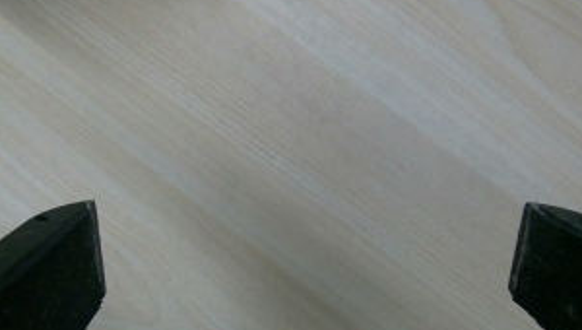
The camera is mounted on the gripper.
Can you measure pixel (371, 222) to pixel (501, 303)?
Options: 4 cm | 6 cm
Answer: 6 cm
How far away from the viewer does pixel (16, 32) sit?
Options: 18 cm | 38 cm
Answer: 18 cm
So how far away from us is pixel (346, 181) in this picture?
Options: 31 cm | 18 cm | 54 cm
Answer: 18 cm
I'd like to know the distance between pixel (156, 272) and pixel (16, 32).
Options: 42 cm | 28 cm | 12 cm | 19 cm
Answer: 12 cm
I need the actual distance from pixel (346, 181) to pixel (142, 167), not the on-screen one.
Options: 9 cm | 4 cm | 13 cm | 6 cm
Answer: 9 cm
